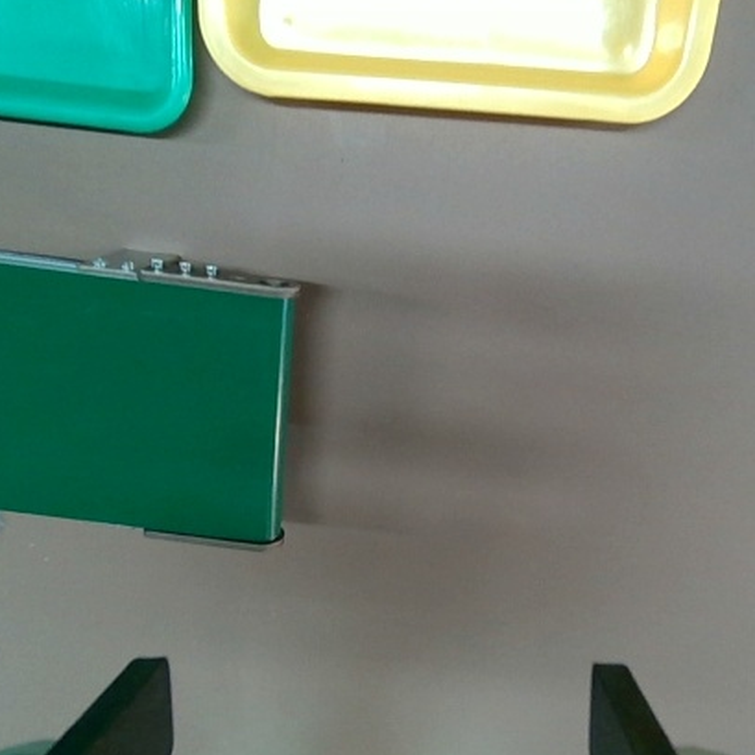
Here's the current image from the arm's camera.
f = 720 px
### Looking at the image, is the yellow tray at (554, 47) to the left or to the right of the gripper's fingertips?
right

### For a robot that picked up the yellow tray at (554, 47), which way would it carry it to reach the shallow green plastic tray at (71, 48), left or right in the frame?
left

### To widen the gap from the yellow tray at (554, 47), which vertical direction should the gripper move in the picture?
down

